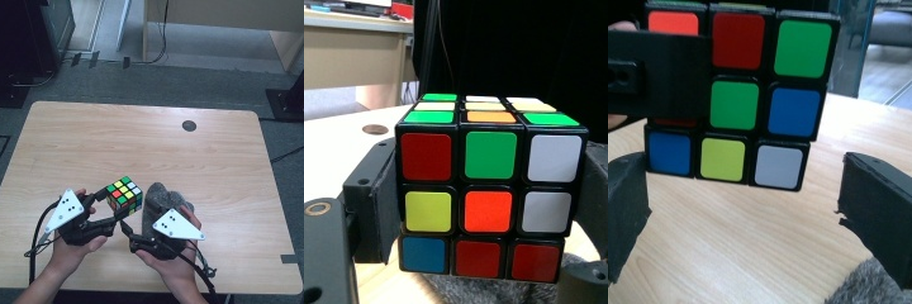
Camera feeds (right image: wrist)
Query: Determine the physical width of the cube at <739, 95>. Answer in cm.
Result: ~1.2 cm.
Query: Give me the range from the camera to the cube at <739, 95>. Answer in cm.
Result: ~7.0 cm.
